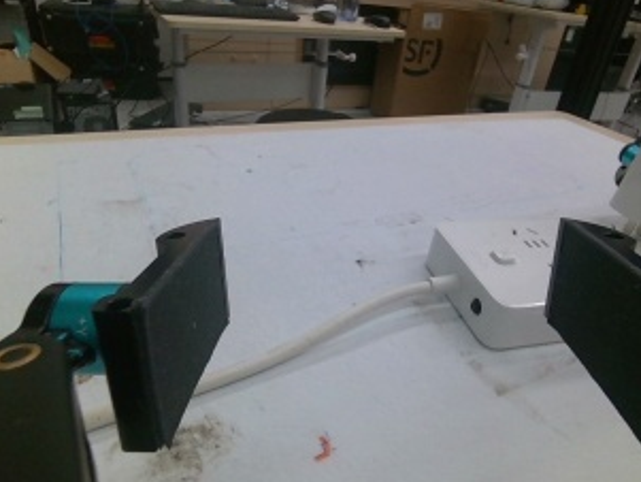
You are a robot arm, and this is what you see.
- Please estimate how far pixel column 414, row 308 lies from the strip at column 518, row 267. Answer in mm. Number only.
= 64
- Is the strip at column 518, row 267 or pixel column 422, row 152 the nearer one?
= strip at column 518, row 267
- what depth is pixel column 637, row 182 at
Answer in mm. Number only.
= 290
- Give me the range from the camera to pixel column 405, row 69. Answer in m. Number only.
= 2.558
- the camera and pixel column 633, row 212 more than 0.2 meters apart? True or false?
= true
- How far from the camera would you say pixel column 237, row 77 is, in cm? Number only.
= 185.6
